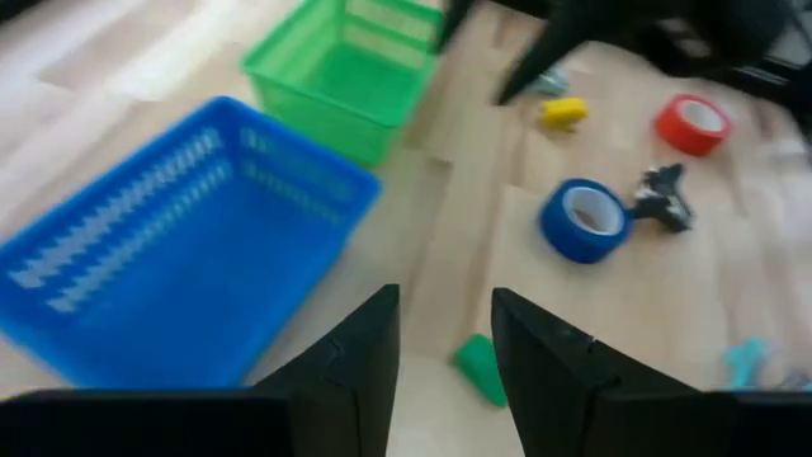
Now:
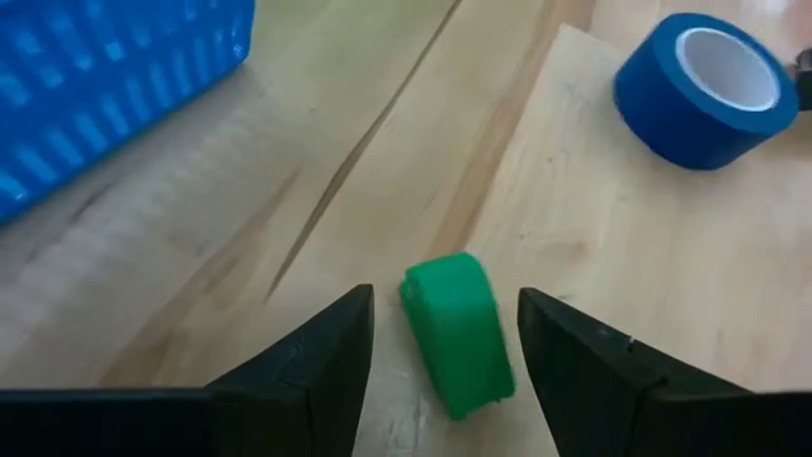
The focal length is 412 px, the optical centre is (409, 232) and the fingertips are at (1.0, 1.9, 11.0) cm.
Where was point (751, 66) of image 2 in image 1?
[605, 207]
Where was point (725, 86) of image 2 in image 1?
[592, 222]
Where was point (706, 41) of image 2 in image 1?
[580, 195]
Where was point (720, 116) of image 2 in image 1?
[589, 242]
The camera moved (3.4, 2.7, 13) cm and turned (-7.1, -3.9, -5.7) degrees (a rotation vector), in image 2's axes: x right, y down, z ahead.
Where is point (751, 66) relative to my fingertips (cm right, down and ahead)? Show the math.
Match in image 1: (605, 207)
Lens distortion: small
Corrected for the turn = (605, 207) rotated by (7.1, 3.9, 5.7) degrees = (648, 175)
Shift in y = 175 − 66 = 109 px
Pixels from centre = 175 − 232 = -57 px
Depth = (focal length × move down − pixels from centre × move ahead) / shift = (412 × 2.7 − (-57) × 13) / 109 = (1112.4 − (-741)) / 109 = 1853.4 / 109 = 17.0 cm
Right of the camera ≈ 14.3 cm
Down from the camera ≈ -6.9 cm
From the fingertips = (right, down, depth) − fingertips = (14.3, -6.9, 17.0) − (1.0, 1.9, 11.0) = (13.3, -8.8, 6.0) cm
Between the fingers? no
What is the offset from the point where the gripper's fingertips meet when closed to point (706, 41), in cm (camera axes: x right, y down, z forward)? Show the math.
Match in image 1: (580, 195)
Lens distortion: small
Corrected for the turn = (580, 195) rotated by (7.1, 3.9, 5.7) degrees = (623, 160)
Shift in y = 160 − 41 = 119 px
Pixels from centre = 160 − 232 = -72 px
Depth = (focal length × move down − pixels from centre × move ahead) / shift = (412 × 2.7 − (-72) × 13) / 119 = (1112.4 − (-936)) / 119 = 2048.4 / 119 = 17.2 cm
Right of the camera ≈ 12.6 cm
Down from the camera ≈ -8.1 cm
From the fingertips = (right, down, depth) − fingertips = (12.6, -8.1, 17.2) − (1.0, 1.9, 11.0) = (11.6, -10.0, 6.2) cm
Between the fingers? no
